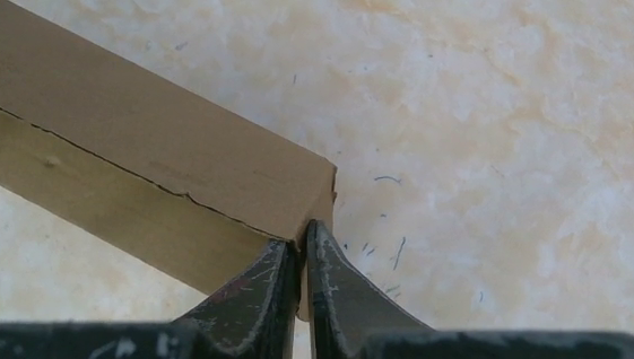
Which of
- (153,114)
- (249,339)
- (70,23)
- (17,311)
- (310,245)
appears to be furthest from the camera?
(70,23)

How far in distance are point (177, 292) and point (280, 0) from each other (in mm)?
237

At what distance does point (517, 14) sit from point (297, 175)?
330mm

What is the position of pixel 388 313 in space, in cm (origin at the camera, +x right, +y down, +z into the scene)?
(1.2, 2.2, 8.3)

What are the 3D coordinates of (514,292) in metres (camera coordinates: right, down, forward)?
(0.143, 0.082, 0.355)

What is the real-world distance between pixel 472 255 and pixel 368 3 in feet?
0.702

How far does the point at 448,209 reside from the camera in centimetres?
36.4

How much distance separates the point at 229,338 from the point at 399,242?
0.975 ft

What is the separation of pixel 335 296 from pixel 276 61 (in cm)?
31.0

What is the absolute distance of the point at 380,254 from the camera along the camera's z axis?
1.159 ft

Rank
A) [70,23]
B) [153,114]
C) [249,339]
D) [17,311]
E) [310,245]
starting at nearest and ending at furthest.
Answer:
[249,339] → [310,245] → [153,114] → [17,311] → [70,23]

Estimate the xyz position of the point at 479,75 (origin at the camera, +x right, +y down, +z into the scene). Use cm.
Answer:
(13.0, -8.4, 38.8)

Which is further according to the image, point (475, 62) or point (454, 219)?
point (475, 62)

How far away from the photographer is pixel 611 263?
1.198 ft

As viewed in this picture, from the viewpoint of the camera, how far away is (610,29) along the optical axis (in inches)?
15.98

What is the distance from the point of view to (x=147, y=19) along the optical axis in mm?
376

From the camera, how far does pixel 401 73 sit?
0.383 metres

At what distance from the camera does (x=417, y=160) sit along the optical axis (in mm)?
370

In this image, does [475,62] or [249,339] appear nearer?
[249,339]

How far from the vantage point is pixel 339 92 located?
376 mm

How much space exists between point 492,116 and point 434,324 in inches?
6.48

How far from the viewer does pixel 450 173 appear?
0.370 m

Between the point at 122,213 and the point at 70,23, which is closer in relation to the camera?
the point at 122,213
